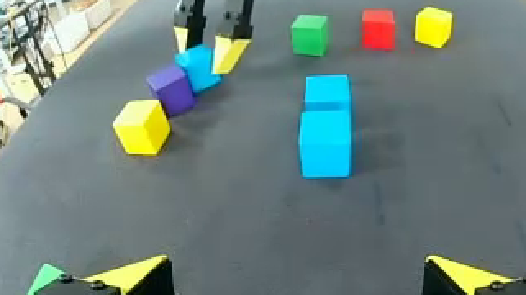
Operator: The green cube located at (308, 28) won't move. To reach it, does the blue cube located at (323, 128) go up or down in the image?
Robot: up
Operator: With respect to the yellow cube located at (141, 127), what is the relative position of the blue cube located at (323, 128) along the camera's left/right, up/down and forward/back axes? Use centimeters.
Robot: right: 12.7, down: 0.2, back: 2.0
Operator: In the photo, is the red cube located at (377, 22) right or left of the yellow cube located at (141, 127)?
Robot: right
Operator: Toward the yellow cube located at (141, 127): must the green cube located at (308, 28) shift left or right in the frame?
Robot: left
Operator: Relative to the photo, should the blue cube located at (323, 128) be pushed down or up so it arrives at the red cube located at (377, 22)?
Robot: up
